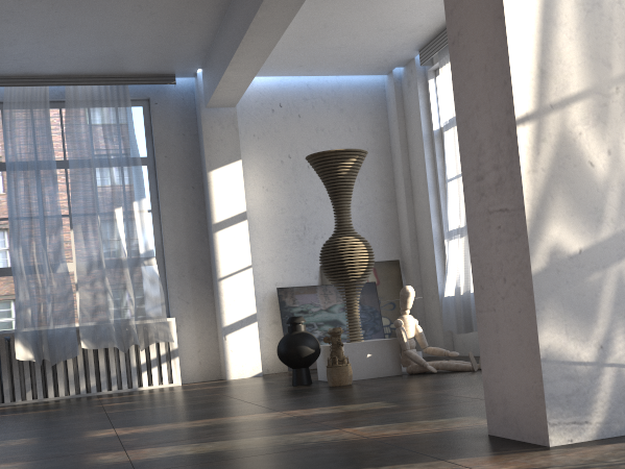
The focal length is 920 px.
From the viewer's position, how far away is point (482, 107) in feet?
13.0

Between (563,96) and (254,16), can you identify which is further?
(254,16)

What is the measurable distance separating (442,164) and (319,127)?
1.85 m

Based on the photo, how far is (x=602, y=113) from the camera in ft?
12.4

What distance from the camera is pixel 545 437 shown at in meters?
3.57

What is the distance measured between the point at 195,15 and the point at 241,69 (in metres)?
0.76

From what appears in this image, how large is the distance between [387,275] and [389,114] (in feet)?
7.47

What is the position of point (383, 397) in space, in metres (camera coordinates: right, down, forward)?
(0.52, 1.19, 6.66)

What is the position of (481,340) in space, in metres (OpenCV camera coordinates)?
(0.76, 0.48, 4.11)

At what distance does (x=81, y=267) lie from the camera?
11508 millimetres

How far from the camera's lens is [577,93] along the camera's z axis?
3756 millimetres

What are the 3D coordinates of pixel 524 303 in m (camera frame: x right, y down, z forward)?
(0.86, 0.28, 3.69)

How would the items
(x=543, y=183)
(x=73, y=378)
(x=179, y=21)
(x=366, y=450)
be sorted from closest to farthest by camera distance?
1. (x=543, y=183)
2. (x=366, y=450)
3. (x=179, y=21)
4. (x=73, y=378)

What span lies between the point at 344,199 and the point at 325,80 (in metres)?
3.92

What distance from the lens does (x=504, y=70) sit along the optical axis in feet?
12.3

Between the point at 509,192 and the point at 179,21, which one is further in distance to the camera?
the point at 179,21

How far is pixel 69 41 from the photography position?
10552 millimetres

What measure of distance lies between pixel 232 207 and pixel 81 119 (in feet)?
7.03

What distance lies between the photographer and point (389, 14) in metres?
10.5

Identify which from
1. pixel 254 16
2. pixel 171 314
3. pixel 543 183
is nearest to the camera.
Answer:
pixel 543 183

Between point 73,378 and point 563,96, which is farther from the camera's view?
point 73,378

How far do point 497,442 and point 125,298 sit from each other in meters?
8.03

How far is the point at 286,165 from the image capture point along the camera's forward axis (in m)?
12.7
